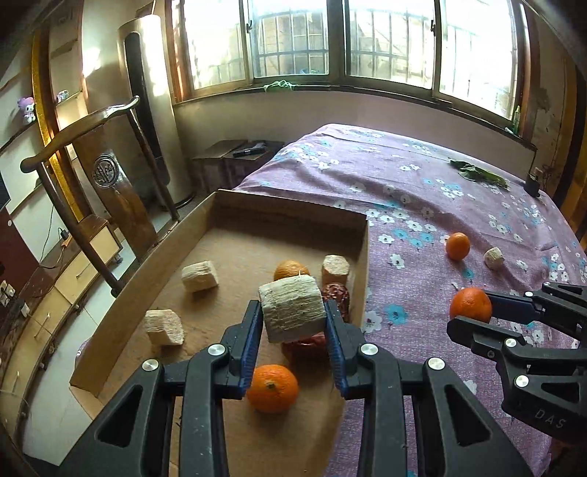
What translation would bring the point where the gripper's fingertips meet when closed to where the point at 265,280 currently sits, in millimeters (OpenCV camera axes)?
(-28, -1, 97)

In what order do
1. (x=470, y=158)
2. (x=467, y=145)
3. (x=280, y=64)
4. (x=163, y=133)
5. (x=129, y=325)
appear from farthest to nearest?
(x=163, y=133)
(x=280, y=64)
(x=467, y=145)
(x=470, y=158)
(x=129, y=325)

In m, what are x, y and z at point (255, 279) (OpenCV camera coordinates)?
(-0.039, 0.033, 0.229)

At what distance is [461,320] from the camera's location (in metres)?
0.104

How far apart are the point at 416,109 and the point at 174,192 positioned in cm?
188.2

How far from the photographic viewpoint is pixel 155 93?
1.146 m

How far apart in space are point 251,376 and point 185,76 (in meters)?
2.194

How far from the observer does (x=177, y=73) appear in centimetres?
127.3

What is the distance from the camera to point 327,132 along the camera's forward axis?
60.4 cm

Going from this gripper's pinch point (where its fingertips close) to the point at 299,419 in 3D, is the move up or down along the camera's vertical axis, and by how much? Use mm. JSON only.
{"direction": "down", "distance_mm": 93}

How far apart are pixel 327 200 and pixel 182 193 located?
5.943 ft

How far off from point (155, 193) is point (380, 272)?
6.606 feet

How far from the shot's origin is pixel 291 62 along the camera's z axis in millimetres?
1227

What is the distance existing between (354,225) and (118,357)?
0.302 m

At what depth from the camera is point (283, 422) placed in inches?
5.11

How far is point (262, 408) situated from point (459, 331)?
0.137 m

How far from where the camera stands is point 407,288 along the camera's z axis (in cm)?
22.0

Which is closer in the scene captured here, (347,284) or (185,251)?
(347,284)

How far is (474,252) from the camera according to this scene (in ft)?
0.819

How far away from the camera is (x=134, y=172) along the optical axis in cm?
147.9

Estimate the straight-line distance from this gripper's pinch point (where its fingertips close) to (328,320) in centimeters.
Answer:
3.4

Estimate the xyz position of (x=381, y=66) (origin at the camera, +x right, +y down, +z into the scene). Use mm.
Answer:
(572, -1165, 1024)

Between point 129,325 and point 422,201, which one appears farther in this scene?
point 422,201

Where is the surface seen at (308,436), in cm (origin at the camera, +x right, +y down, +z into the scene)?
(1.1, 13.8, 12.2)

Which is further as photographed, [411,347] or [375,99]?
[375,99]

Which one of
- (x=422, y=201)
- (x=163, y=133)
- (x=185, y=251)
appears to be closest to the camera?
(x=185, y=251)

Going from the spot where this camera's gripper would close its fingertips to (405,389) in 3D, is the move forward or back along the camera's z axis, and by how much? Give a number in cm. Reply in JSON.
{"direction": "back", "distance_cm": 6.8}
